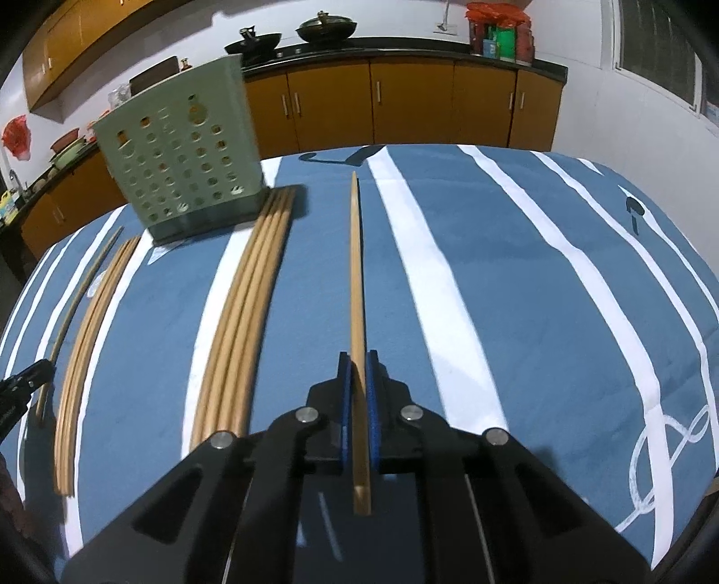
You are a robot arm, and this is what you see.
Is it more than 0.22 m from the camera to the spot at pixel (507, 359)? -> no
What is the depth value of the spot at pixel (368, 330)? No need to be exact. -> I'd estimate 15 cm.
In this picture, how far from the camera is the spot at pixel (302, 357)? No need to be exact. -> Somewhere near 14 cm.
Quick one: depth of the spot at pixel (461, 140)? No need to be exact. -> The camera is 127 cm from the spot at pixel (461, 140).
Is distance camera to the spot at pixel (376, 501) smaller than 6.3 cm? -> no
